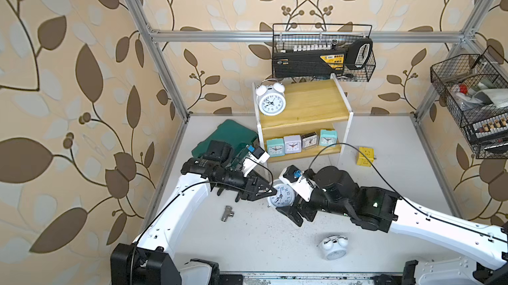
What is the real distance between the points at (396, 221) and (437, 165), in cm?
78.5
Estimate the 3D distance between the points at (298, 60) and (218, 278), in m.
0.720
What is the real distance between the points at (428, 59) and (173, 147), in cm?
119.5
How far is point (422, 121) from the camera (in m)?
1.260
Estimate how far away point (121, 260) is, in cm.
39.8
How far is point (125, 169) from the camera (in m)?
0.807
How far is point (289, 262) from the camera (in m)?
0.808
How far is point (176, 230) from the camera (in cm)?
45.5
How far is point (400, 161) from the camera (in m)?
1.054
